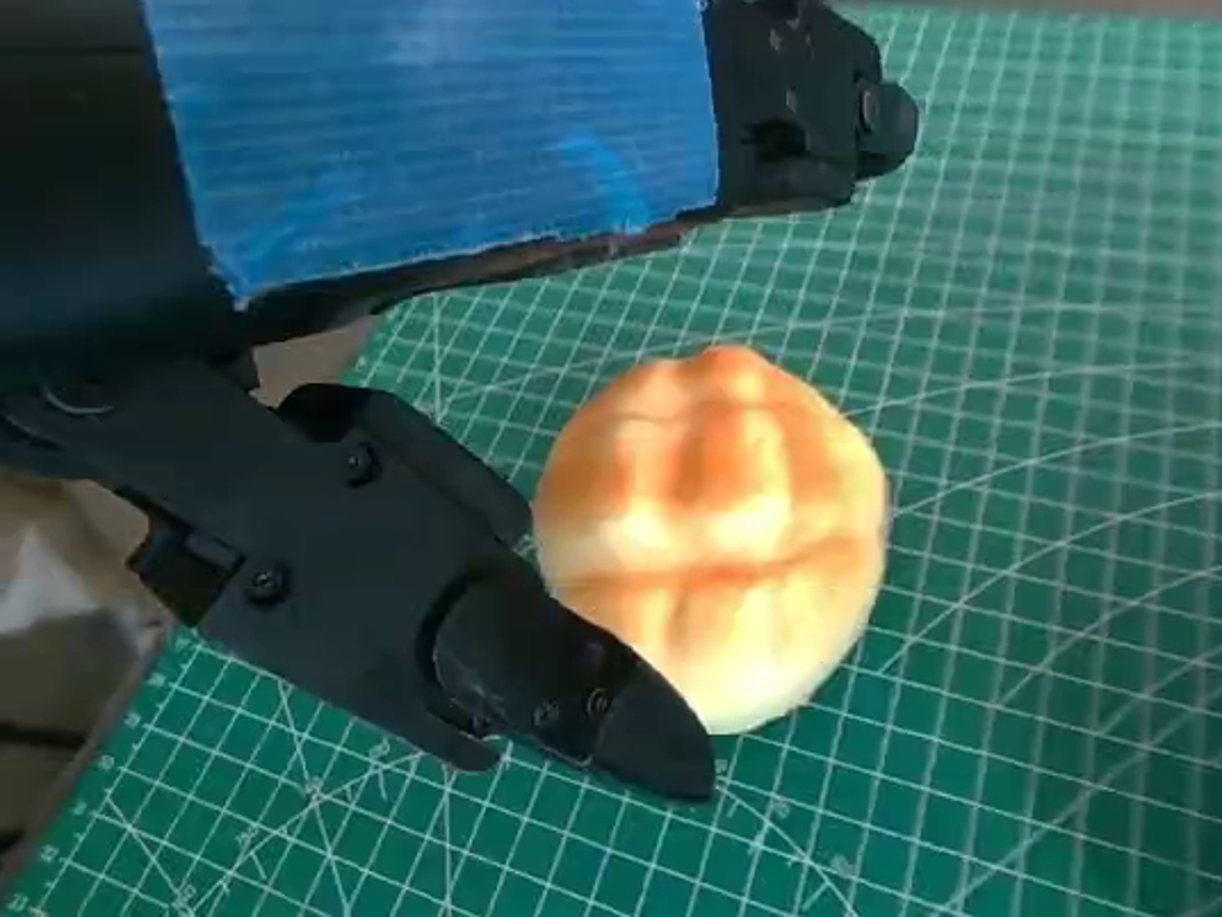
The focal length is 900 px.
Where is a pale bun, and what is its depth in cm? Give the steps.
Position in the image: (714, 505)
Edges: (584, 404), (853, 640)
Apparent span = sqrt((853 - 584)^2 + (640 - 404)^2) = 358 px
True span: about 7.5 cm
Distance from the camera = focal length * true span / apparent span = 900 * 7.5 / 358 = 18.9 cm
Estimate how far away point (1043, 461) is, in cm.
21.6
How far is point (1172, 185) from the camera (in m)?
0.257
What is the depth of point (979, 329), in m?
0.241
